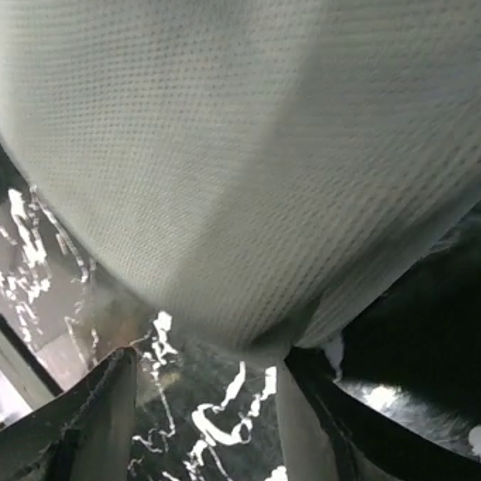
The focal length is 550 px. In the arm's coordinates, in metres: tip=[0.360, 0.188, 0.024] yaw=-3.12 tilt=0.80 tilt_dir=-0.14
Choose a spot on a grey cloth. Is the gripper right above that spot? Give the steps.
Grey cloth: at (257, 123)
Where the gripper would land: (249, 325)
Gap right in the image ≈ 0.015 m
Gap up in the image ≈ 0.075 m
Image right, in the arm's axes = (cos(yaw), sin(yaw)) = (cos(-3.12), sin(-3.12)) = (-1.000, -0.022)
Image up, in the arm's axes = (-sin(yaw), cos(yaw)) = (0.022, -1.000)
Move = gap right × image right + gap up × image up = 0.015 × (-1.000, -0.022) + 0.075 × (0.022, -1.000) = (-0.013, -0.075) m
Target = tip + move = (0.360, 0.188) + (-0.013, -0.075) = (0.347, 0.113) m
Distance to move = √((-0.013)² + (-0.075)²) = 0.076 m
Lined up (within 0.02 m)? 0.076 ≥ 0.02, so no
